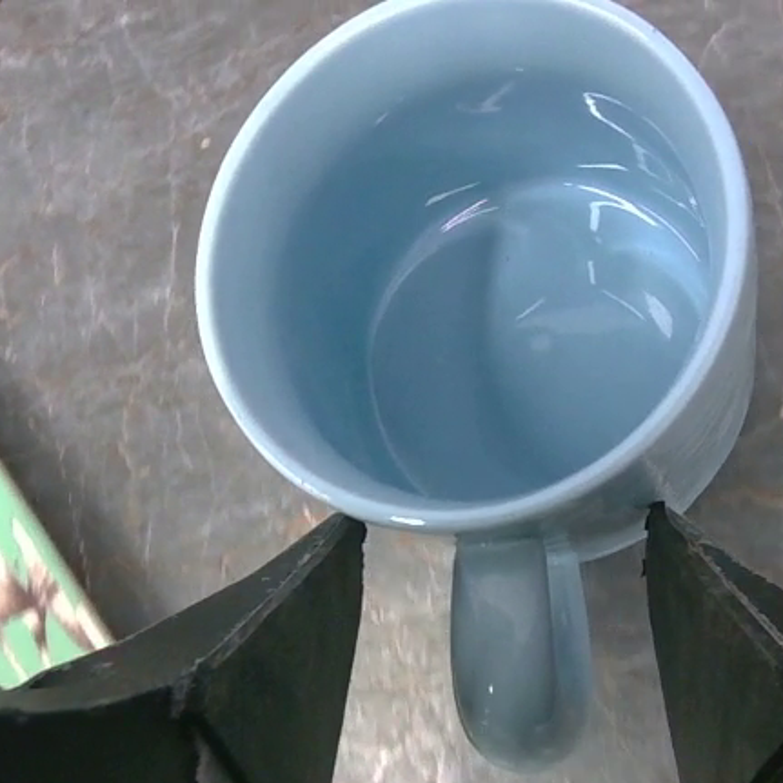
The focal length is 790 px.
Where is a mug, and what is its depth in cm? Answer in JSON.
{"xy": [475, 267], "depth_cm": 18.2}
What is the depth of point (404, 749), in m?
0.199
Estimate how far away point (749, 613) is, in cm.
9.3
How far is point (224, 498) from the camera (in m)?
0.220
